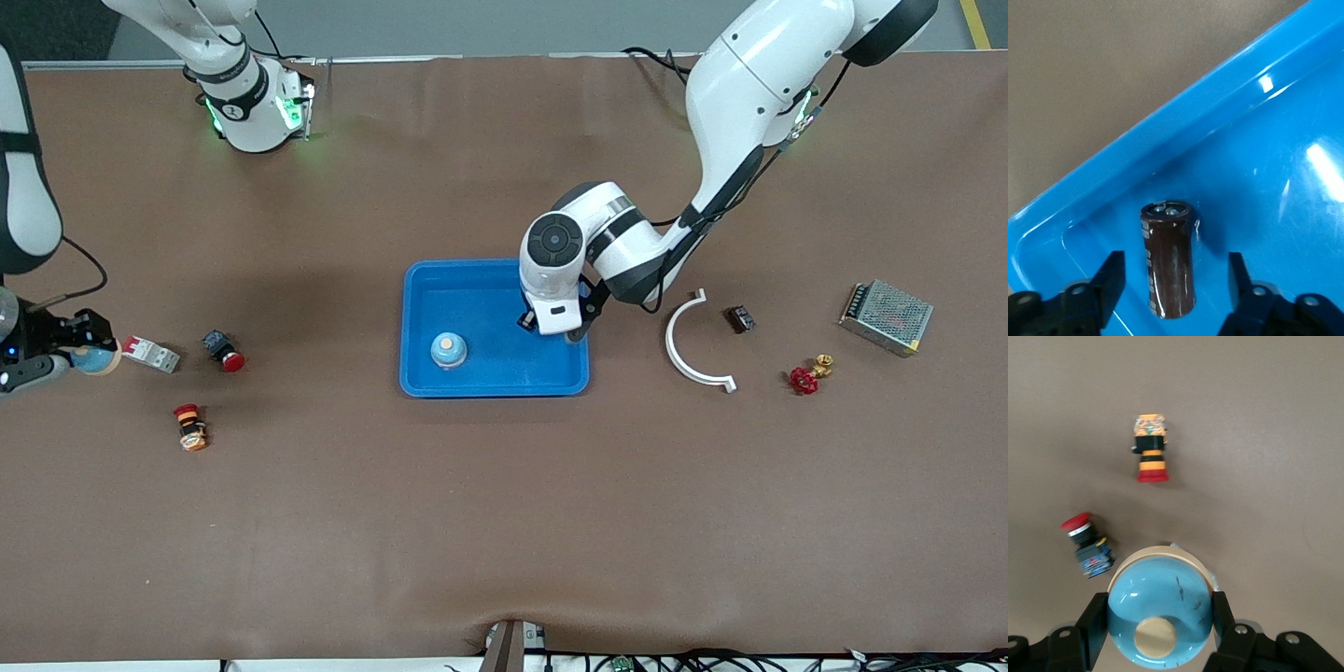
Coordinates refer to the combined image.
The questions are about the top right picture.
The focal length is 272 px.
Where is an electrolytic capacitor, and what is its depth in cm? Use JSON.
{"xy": [1167, 260], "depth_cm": 14.4}
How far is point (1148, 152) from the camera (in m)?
0.127
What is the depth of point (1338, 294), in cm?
16.2
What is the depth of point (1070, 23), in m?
0.151
